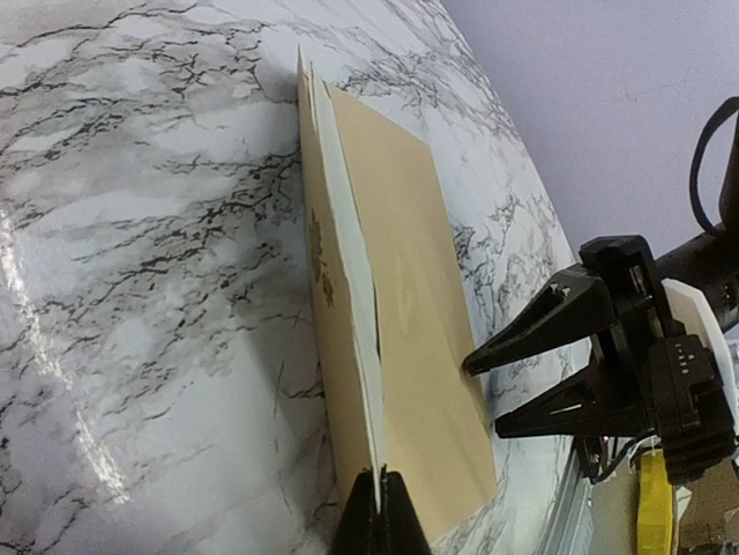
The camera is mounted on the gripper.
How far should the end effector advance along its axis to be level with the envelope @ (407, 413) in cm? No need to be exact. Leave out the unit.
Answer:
6
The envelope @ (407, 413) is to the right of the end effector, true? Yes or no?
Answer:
yes
